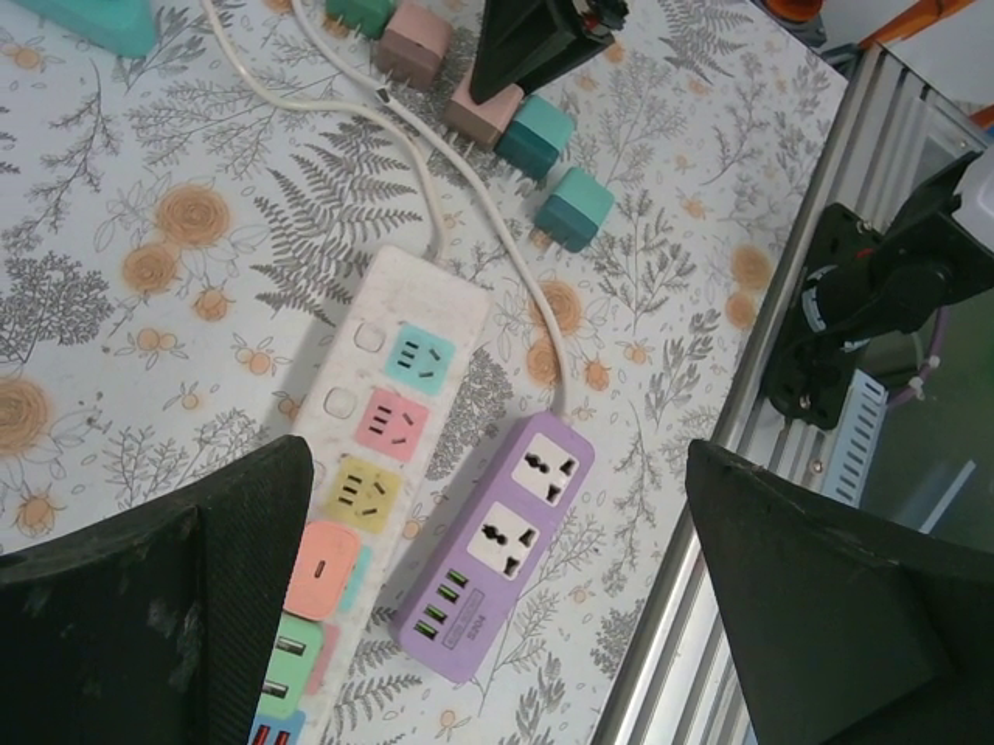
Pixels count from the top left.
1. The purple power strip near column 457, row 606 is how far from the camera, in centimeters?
33.4 centimeters
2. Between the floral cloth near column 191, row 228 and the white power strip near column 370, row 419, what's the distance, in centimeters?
16.0 centimeters
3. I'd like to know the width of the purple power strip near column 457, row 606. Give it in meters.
0.053 meters
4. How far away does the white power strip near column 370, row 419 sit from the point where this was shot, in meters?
0.342 meters
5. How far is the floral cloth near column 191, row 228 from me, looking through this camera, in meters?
0.363 meters
